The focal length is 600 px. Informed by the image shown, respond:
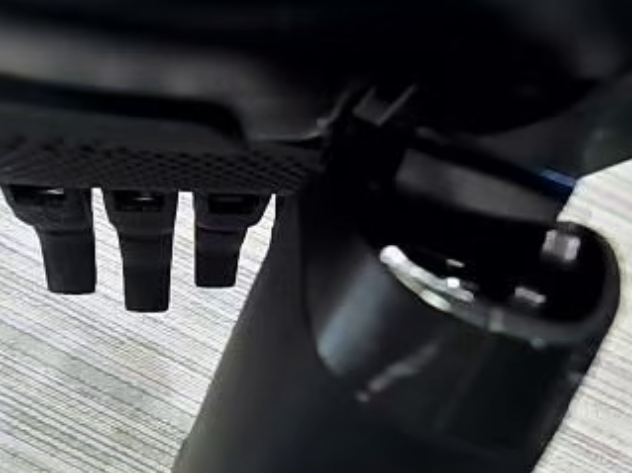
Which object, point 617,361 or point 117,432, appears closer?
point 117,432

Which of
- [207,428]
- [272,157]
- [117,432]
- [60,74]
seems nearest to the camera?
[60,74]

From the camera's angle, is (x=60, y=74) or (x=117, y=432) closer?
(x=60, y=74)

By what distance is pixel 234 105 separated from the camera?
0.214 feet

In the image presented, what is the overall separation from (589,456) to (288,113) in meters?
0.758

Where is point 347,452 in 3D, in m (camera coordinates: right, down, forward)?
(0.004, 0.030, 0.083)

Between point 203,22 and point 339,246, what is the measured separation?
0.117 ft

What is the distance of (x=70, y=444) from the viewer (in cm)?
54.8

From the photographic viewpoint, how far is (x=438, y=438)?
3.10 inches

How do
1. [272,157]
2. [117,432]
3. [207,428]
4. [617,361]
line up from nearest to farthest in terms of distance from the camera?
[272,157]
[207,428]
[117,432]
[617,361]

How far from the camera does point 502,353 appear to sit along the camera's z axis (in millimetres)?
76

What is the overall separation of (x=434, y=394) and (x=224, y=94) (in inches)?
1.76

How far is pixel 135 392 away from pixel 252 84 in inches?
22.91

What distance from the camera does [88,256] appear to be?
14.1cm

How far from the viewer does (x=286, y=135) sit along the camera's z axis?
0.071 m

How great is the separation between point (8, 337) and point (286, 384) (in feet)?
1.905

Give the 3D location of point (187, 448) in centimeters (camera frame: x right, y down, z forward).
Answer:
(-2.5, 4.2, 11.4)

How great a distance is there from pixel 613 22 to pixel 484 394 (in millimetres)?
42

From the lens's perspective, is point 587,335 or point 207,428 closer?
point 587,335

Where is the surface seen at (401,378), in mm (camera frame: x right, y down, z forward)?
(11, 18, 78)

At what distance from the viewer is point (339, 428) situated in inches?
3.24

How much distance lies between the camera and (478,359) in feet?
0.249

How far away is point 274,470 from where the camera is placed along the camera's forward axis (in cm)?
8.9
